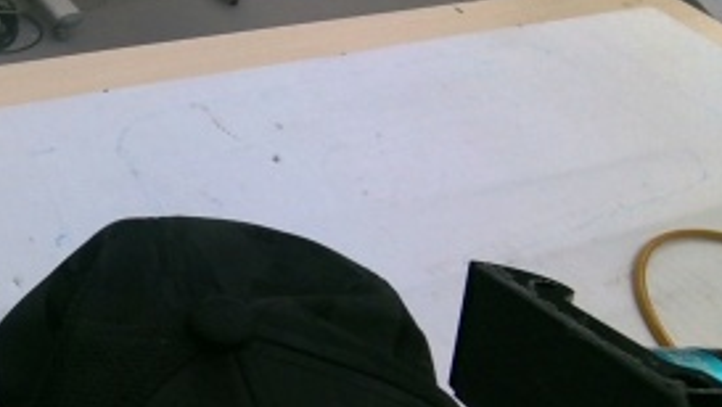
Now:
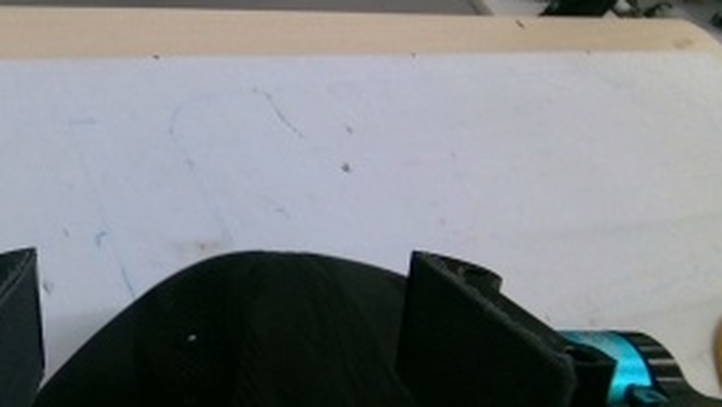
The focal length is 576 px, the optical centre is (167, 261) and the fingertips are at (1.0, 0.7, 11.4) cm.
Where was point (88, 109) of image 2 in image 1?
[49, 140]
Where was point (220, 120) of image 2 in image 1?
[162, 134]
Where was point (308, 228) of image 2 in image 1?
[238, 212]
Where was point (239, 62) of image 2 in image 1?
[178, 84]
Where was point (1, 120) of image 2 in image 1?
out of view
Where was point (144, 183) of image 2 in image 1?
[95, 193]
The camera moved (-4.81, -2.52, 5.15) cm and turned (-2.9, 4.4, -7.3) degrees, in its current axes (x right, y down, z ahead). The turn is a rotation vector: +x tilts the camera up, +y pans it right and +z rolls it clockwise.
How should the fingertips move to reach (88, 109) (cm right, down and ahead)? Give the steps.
Same point in image 1: (49, 140)
Lens distortion: small
With the camera's turn undone = (49, 140) rotated by (2.9, -4.4, 7.3) degrees = (19, 89)
Disparity in x = 19 - 88 = -69 px
Pixels from centre = 19 - 167 = -148 px
Depth = (focal length * move right - pixels from centre * move ahead) / disparity = (576 * (-4.81) - (-148) * 5.15) / (-69) = (-2770.56 - (-762.2)) / (-69) = -2008.36 / (-69) = 29.1 cm
Right of the camera = (x - centre x) * depth / focal length = (88 - 167) * 29.1 / 576 = -4.0 cm
Down from the camera = (y - centre y) * depth / focal length = (109 - 261) * 29.1 / 576 = -7.7 cm
From the fingertips = (right, down, depth) - fingertips = (-4.0, -7.7, 29.1) - (1.0, 0.7, 11.4) = (-5.0, -8.4, 17.7) cm
Would the fingertips close on that exact spot? no
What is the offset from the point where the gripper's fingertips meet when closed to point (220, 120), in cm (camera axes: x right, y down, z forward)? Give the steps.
Same point in image 1: (162, 134)
Lens distortion: small
With the camera's turn undone = (162, 134) rotated by (2.9, -4.4, 7.3) degrees = (136, 100)
Disparity in x = 136 - 220 = -84 px
Pixels from centre = 136 - 167 = -31 px
Depth = (focal length * move right - pixels from centre * move ahead) / disparity = (576 * (-4.81) - (-31) * 5.15) / (-84) = (-2770.56 - (-159.65)) / (-84) = -2610.91 / (-84) = 31.1 cm
Right of the camera = (x - centre x) * depth / focal length = (220 - 167) * 31.1 / 576 = 2.9 cm
Down from the camera = (y - centre y) * depth / focal length = (120 - 261) * 31.1 / 576 = -7.6 cm
From the fingertips = (right, down, depth) - fingertips = (2.9, -7.6, 31.1) - (1.0, 0.7, 11.4) = (1.9, -8.3, 19.7) cm
Would the fingertips close on that exact spot? no
